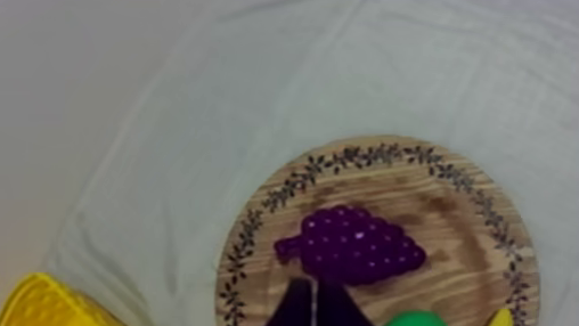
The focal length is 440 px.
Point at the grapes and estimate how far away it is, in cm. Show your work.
Location: (352, 243)
Edge pixels: (301, 226), (407, 272)
Size in the image = sqrt((407 - 301)^2 + (272 - 226)^2) = 116 px
Physical size ≈ 10.9 cm
Distance = focal length * physical size / size in the image = 440 * 10.9 / 116 = 41.3 cm
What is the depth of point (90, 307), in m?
0.400
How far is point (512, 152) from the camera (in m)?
0.420
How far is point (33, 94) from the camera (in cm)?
43.1
